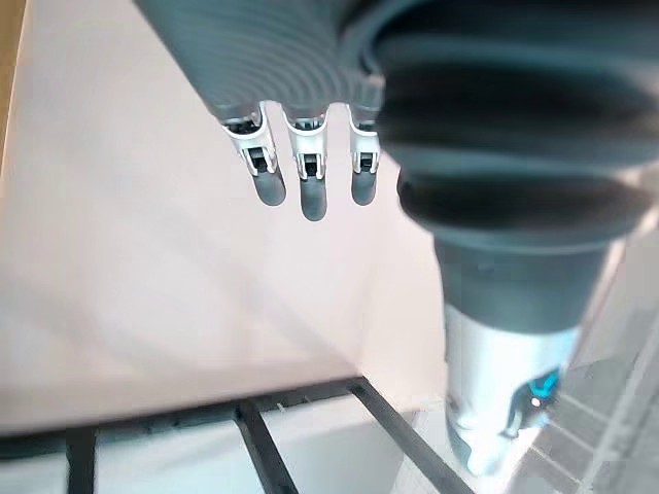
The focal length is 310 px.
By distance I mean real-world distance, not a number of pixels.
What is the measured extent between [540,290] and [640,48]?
0.143ft

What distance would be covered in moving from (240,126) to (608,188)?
11.9 centimetres

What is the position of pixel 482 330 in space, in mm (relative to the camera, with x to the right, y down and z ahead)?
(45, 24, 98)

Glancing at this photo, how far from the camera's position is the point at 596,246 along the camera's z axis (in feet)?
0.18

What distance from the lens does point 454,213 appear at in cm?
6.6

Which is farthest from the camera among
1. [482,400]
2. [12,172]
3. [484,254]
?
[12,172]

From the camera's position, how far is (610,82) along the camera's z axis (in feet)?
0.13

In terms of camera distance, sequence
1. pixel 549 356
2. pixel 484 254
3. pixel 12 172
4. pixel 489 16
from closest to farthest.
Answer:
1. pixel 489 16
2. pixel 484 254
3. pixel 549 356
4. pixel 12 172

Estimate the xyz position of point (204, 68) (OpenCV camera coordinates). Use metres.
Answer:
(-0.031, -0.043, 0.071)

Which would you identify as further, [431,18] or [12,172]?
[12,172]

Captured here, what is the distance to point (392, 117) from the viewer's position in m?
0.06

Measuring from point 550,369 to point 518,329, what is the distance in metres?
0.03

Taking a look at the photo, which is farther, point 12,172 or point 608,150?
point 12,172

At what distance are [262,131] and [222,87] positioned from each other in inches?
2.34

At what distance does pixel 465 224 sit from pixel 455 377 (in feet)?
0.43

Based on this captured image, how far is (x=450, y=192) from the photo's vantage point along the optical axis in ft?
0.21

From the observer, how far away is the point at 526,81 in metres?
0.04

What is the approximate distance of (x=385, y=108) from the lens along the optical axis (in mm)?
60

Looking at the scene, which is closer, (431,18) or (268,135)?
(431,18)

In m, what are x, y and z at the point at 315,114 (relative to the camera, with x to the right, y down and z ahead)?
(-0.007, -0.043, 0.096)

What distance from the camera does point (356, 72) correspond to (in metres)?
0.06

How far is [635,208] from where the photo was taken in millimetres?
51

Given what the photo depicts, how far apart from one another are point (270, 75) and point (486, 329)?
9.1cm
